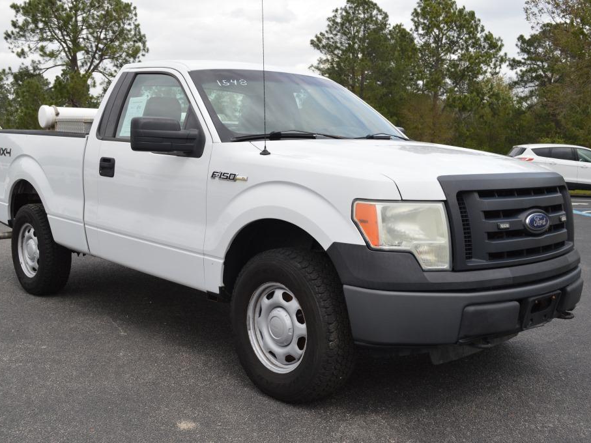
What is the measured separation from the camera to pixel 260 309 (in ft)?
12.9

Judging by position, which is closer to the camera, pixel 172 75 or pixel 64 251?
pixel 172 75

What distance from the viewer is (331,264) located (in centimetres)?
367

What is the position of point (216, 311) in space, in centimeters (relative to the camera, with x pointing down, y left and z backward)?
(75, 66, -573)

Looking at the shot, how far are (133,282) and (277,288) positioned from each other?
3358 mm

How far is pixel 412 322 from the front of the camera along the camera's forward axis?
10.9ft

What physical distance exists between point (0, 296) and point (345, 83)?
47.3m

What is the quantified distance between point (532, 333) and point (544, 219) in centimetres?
190

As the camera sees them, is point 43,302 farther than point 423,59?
No

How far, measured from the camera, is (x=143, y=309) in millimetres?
5774

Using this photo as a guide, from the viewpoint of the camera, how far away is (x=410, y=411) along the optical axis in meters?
3.72

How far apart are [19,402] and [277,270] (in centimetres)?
158

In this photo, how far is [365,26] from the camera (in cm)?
5200

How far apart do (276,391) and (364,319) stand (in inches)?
29.8

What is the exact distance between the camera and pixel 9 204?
6.32 meters

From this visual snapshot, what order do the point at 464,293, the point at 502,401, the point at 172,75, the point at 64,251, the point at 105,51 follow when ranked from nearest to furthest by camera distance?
the point at 464,293
the point at 502,401
the point at 172,75
the point at 64,251
the point at 105,51

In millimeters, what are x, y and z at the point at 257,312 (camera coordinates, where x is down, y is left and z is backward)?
(519, 220, -3929)

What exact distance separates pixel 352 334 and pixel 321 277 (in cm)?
34

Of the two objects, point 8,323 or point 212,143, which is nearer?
point 212,143

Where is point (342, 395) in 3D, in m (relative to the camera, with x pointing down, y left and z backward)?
(0.99, -0.27, -3.93)

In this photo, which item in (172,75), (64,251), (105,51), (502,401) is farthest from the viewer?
(105,51)

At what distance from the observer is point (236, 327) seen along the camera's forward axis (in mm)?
3987

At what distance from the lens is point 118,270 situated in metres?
7.37
